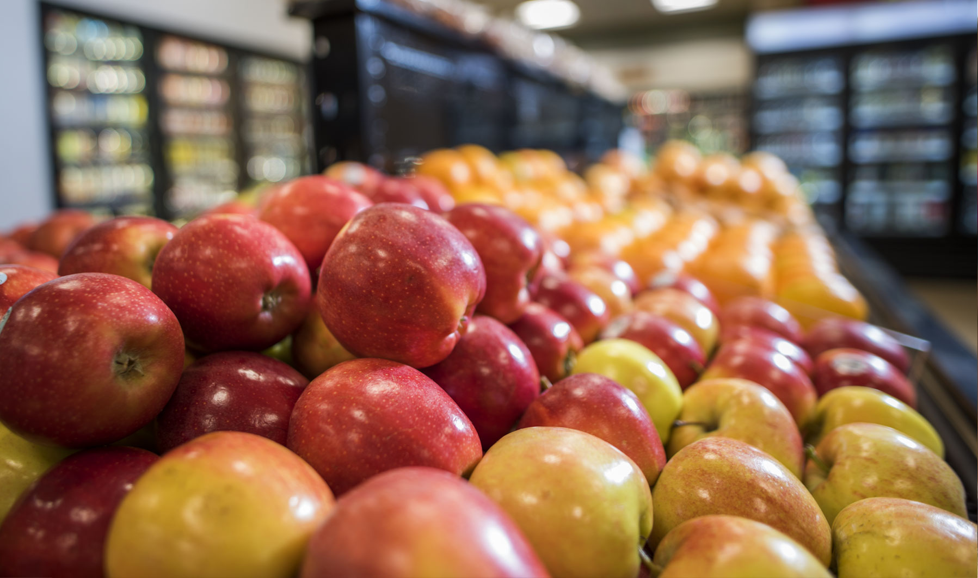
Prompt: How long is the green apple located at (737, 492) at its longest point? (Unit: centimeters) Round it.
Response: 8

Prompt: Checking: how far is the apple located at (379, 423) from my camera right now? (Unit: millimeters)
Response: 310

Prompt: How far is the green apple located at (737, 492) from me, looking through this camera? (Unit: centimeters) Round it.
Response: 33

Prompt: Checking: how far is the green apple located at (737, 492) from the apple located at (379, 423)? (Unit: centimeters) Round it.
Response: 16

